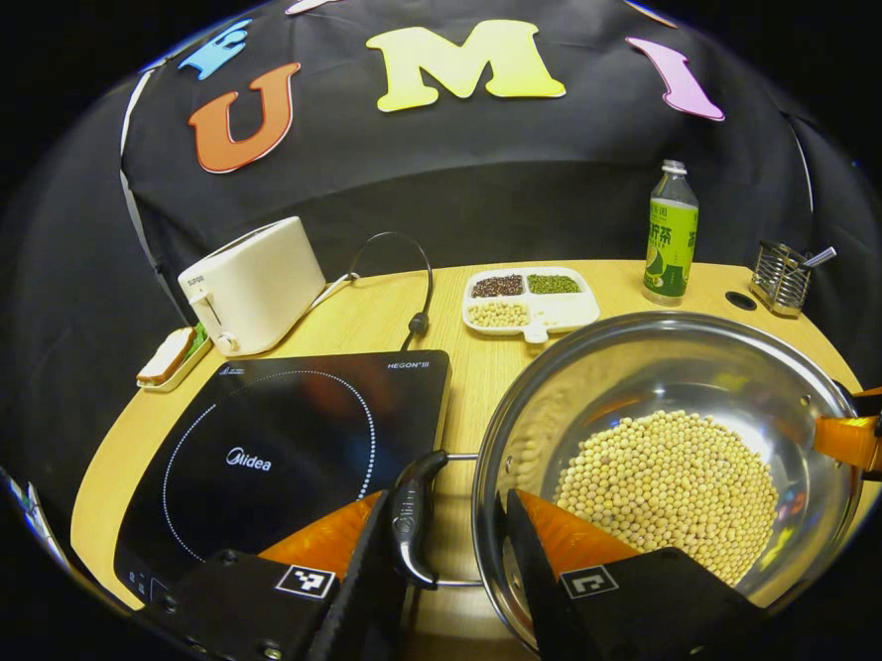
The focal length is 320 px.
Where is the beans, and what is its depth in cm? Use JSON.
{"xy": [670, 487], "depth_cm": 15.5}
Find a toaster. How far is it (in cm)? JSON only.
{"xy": [255, 286], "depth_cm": 32.1}
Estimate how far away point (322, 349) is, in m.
0.35
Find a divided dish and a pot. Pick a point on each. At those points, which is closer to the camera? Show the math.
Divided dish: at (530, 298), depth ≈ 34.2 cm
Pot: at (670, 366), depth ≈ 19.6 cm
Depths: 19.6 < 34.2
Closer: pot
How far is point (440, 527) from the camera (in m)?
0.17
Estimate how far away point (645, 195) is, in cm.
43.7
